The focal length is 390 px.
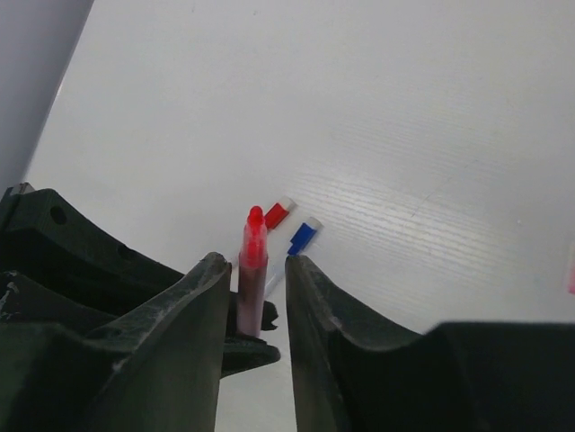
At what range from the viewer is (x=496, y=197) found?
0.313 metres

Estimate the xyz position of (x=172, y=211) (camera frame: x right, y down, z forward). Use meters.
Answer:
(-0.131, -0.005, 0.432)

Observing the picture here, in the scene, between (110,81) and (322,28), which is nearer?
(322,28)

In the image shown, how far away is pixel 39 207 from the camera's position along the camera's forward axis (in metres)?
0.135

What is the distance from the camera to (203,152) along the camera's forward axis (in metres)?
0.428

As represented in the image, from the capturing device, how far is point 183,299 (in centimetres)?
9.3

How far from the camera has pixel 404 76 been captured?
355mm

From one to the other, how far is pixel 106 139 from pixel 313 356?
0.498m

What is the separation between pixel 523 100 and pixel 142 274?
1.032 feet

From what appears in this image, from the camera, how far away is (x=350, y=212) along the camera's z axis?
1.165 ft

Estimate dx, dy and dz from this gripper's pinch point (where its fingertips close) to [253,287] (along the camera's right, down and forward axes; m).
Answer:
(-0.002, 0.010, 0.001)

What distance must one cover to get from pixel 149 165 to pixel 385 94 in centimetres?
27.7

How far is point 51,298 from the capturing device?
0.125m

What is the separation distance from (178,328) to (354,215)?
0.289 metres

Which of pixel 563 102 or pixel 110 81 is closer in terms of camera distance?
pixel 563 102

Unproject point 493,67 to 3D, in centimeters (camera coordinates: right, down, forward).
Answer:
(17.0, -12.3, 32.8)

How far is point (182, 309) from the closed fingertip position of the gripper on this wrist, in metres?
0.064

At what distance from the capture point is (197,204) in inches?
16.56

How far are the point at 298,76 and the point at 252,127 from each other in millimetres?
70

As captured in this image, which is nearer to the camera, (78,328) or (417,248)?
(78,328)

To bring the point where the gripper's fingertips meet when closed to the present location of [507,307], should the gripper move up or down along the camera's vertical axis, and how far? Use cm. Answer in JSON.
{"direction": "down", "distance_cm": 5.1}

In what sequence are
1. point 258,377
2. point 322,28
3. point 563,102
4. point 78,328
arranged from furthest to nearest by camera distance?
point 322,28 > point 258,377 > point 563,102 > point 78,328

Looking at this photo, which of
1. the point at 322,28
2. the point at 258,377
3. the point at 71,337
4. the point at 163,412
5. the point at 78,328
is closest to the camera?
the point at 71,337

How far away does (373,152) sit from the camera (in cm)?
35.5

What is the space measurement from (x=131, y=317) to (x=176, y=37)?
0.469m

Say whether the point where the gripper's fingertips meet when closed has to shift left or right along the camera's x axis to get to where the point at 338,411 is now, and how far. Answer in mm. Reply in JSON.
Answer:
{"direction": "right", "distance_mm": 20}

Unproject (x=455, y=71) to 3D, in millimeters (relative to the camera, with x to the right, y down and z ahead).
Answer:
(144, -124, 339)
